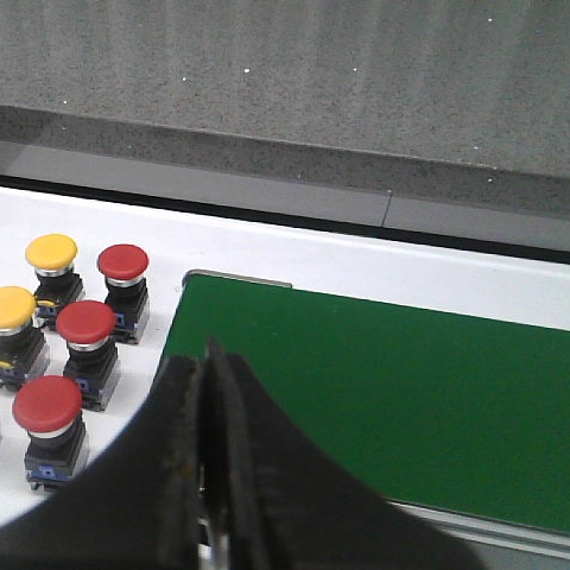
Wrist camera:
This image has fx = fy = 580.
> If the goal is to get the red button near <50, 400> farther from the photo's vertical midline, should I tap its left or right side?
right
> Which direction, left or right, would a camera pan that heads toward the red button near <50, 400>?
left
